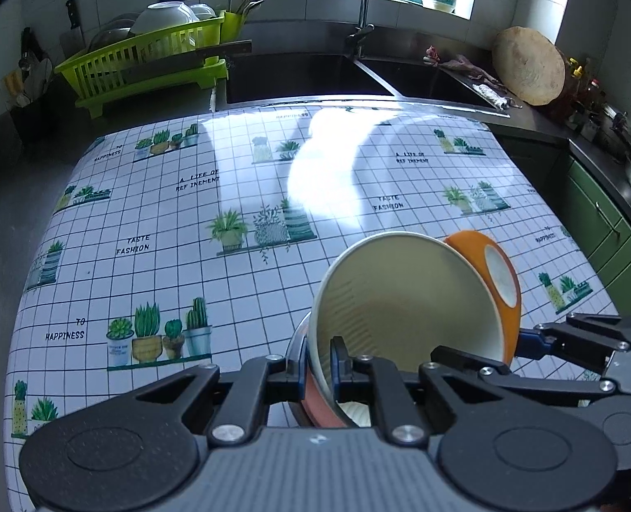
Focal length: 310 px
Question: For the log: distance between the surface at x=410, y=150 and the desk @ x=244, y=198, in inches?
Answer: The distance is about 10.1in.

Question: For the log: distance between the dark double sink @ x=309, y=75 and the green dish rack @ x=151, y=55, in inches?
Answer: The distance is about 19.5in.

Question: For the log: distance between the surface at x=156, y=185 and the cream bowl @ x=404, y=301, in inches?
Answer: The distance is about 12.9in.

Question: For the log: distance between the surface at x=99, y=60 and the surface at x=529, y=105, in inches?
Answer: The distance is about 51.9in.

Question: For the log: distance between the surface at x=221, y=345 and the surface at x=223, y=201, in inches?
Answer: The distance is about 6.6in.

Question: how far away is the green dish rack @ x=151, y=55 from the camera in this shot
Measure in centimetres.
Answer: Its depth is about 50.3cm.

